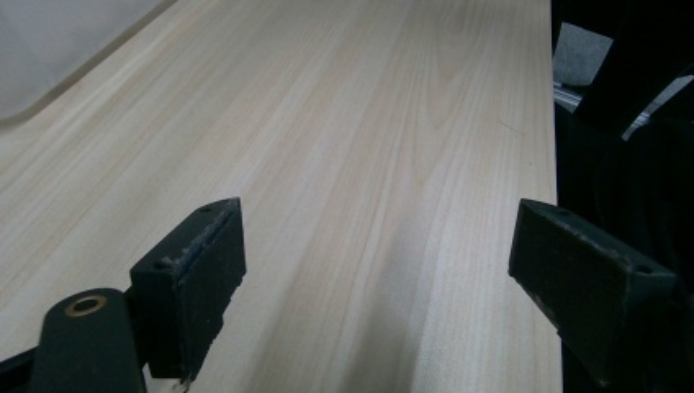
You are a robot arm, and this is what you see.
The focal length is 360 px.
<question>Camera distance of the surface at (x=626, y=218), in centimetres? Leave out the unit.</question>
<answer>24.1</answer>
<question>what is the distance from camera to the surface at (x=671, y=141) minus the distance to the surface at (x=468, y=221)
(in centimetres) Leave out the unit.</question>
<answer>11.6</answer>
<question>please estimate depth for the surface at (x=27, y=308)
(in centimetres) Leave out the unit.</question>
<answer>11.3</answer>
<question>Need the farther of the surface at (x=419, y=370) and the surface at (x=382, y=252) from the camera.</question>
<answer>surface at (x=382, y=252)</answer>
<question>The surface at (x=117, y=99) is how far from the camera, in centimetres? Leave out the unit.</question>
<answer>16.3</answer>
